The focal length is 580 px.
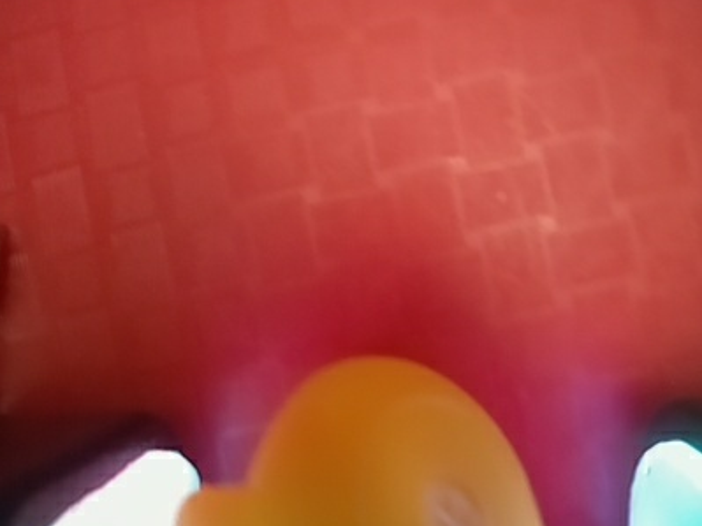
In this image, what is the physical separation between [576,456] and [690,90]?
4.7 centimetres

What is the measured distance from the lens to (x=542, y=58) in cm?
6.9

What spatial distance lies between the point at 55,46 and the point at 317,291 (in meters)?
0.05

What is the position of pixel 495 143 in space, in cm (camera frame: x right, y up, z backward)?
(1.8, 1.5, -7.0)

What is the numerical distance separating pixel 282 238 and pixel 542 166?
33mm

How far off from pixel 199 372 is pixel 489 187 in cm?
4.3

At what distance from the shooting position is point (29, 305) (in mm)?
77

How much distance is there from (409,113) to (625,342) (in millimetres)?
39

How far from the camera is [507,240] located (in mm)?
70

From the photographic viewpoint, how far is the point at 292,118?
0.238 feet

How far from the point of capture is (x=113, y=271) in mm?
76

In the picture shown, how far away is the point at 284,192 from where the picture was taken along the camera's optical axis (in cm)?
7.3

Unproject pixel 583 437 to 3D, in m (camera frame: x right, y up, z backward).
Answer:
(0.028, -0.022, -0.070)

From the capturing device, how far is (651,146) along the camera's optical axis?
6.8 cm

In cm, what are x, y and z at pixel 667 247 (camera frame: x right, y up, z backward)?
(3.9, 0.2, -6.8)

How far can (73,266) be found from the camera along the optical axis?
0.251 ft

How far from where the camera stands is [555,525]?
7.0 centimetres

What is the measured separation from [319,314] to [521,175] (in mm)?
30
